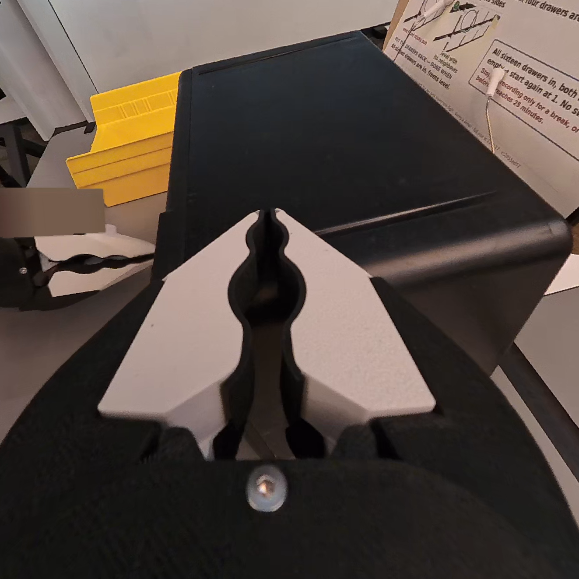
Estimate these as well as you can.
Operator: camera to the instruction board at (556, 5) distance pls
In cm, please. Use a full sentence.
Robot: The estimated depth of the instruction board at (556, 5) from the camera is 20.9 centimeters.
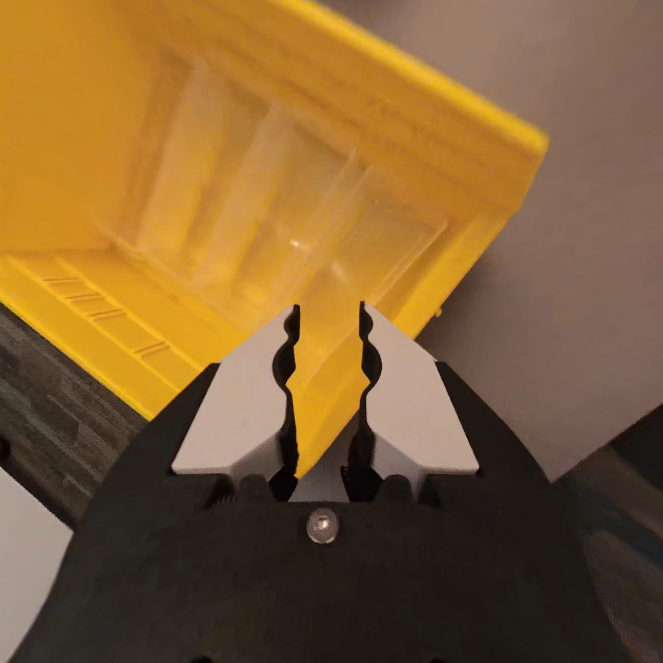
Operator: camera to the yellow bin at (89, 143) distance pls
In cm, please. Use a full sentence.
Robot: The estimated depth of the yellow bin at (89, 143) from the camera is 21.5 centimeters.
